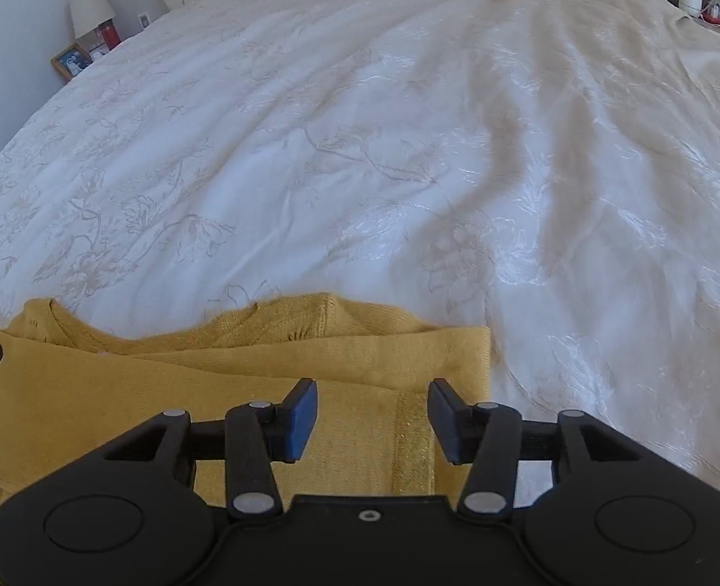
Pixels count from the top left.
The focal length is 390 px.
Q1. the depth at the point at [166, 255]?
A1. About 271 millimetres

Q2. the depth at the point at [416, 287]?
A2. About 221 millimetres

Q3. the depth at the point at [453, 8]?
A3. About 520 millimetres

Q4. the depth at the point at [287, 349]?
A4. About 200 millimetres

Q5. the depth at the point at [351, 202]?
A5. About 266 millimetres

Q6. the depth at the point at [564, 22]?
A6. About 459 millimetres

